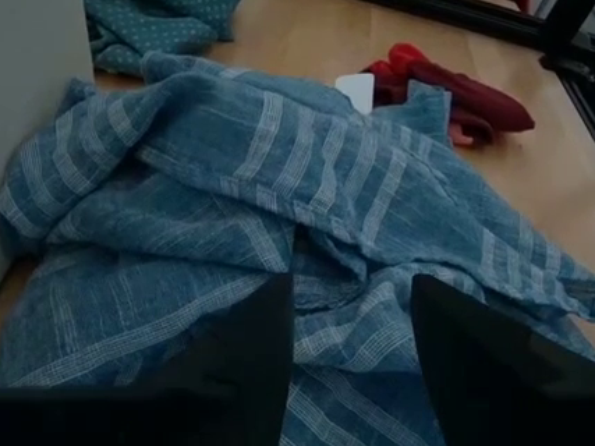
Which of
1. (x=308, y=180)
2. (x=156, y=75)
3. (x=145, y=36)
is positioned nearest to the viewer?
(x=308, y=180)

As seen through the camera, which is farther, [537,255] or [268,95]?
[537,255]

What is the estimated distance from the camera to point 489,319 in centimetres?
8.0

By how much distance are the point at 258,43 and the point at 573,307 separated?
1.163 feet

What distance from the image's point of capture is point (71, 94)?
0.797ft

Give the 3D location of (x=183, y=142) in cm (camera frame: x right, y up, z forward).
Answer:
(-4.4, 3.1, 17.6)

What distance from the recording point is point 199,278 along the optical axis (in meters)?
0.165

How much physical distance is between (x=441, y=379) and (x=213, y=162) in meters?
0.115

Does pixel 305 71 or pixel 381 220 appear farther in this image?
pixel 305 71

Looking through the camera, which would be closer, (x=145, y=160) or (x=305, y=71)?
(x=145, y=160)

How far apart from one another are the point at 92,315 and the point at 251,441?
11.5cm

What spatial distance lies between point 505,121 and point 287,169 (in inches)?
11.36

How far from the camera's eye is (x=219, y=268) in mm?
167

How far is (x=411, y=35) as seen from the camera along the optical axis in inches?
20.99

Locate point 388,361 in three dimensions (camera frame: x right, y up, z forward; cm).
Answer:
(2.9, -4.4, 14.3)

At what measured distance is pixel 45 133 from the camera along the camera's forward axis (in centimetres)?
21.2

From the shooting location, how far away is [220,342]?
0.235ft

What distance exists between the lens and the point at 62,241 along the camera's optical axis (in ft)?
0.662

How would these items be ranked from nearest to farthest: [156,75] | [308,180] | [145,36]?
[308,180], [156,75], [145,36]

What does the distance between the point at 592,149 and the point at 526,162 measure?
0.334ft

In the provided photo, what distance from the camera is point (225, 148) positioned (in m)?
0.169

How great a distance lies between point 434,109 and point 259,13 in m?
0.256

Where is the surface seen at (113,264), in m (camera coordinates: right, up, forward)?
(-0.070, -0.016, 0.174)
